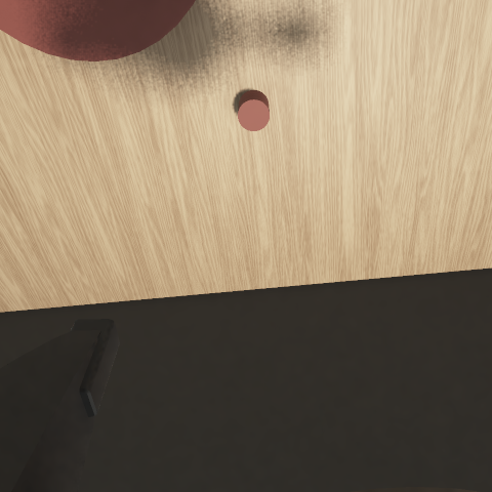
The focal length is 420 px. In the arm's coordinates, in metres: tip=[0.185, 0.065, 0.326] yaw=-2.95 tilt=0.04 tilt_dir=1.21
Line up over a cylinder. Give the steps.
Cylinder: pixel (253, 111)
Where the gripper would land: (274, 62)
Gap right in the picture ≈ -0.017 m
Gap up in the picture ≈ -0.032 m
Picture right, in the arm's axes = (cos(yaw), sin(yaw)) = (cos(-2.95), sin(-2.95)) = (-0.982, -0.190)
Picture up, in the arm's axes = (-sin(yaw), cos(yaw)) = (0.190, -0.982)
Move = gap right × picture right + gap up × picture up = -0.017 × (-0.982, -0.190) + (-0.032) × (0.190, -0.982) = (0.011, 0.035) m
New position = tip + move = (0.185, 0.065) + (0.011, 0.035) = (0.196, 0.100) m
Distance to move = √(0.011² + 0.035²) = 0.037 m
Lined up to begin with (within 0.02 m)? 0.037 ≥ 0.02, so no
